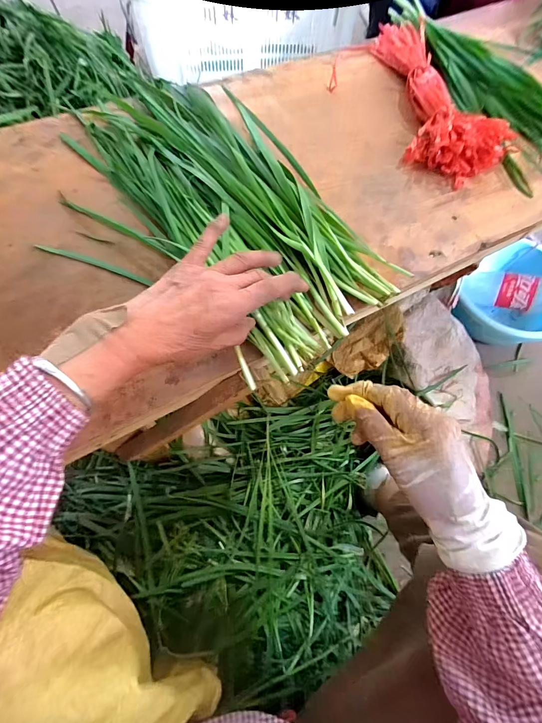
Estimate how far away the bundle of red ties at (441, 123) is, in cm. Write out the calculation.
Endpoints: (381, 25), (499, 164)
Real size ≈ 26.4 cm
Size in the image = √((499 − 381)² + (164 − 25)²) = 182 px
Focal length ≈ 330 px
Distance from the camera = focal length × real size ÷ size in the image = 330 × 26.4 ÷ 182 = 47.9 cm
